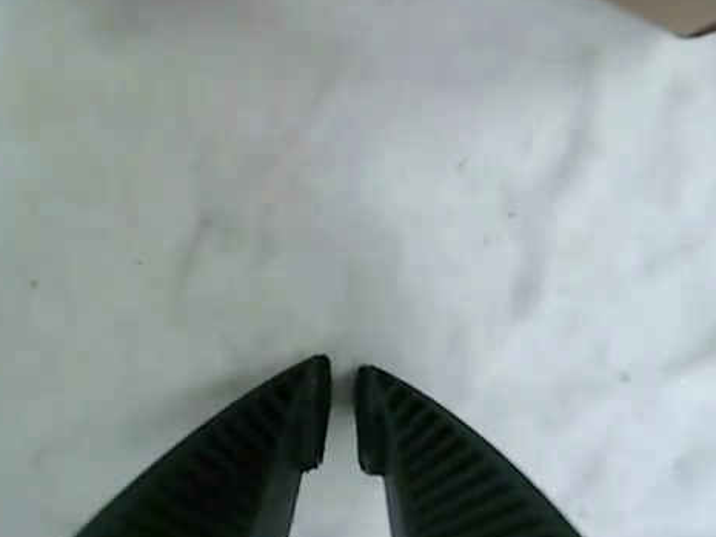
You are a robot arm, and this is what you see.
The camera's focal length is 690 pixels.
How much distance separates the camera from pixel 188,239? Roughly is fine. 124 millimetres
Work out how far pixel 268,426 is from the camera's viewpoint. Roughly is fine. 109 millimetres
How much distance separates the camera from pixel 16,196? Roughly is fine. 124 millimetres
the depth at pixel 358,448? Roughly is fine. 119 millimetres
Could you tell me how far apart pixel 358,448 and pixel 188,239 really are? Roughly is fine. 47 millimetres
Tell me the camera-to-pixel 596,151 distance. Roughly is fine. 118 millimetres
